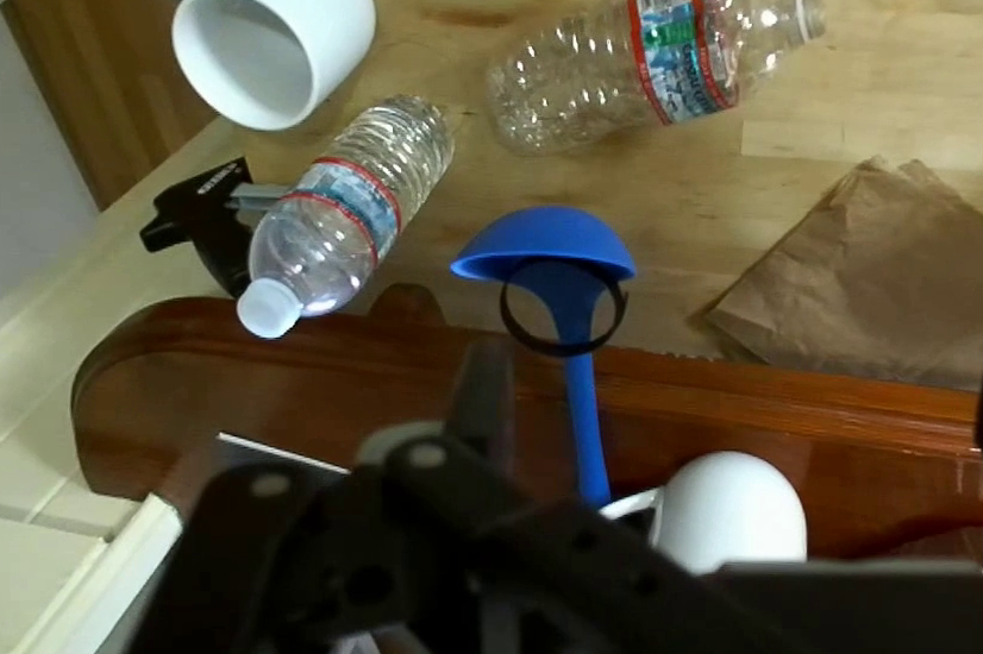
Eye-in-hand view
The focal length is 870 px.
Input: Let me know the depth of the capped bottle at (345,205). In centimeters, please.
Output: 46.8 cm
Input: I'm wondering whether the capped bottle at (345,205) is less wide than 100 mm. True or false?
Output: true
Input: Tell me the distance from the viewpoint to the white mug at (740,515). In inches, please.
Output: 16.9 in
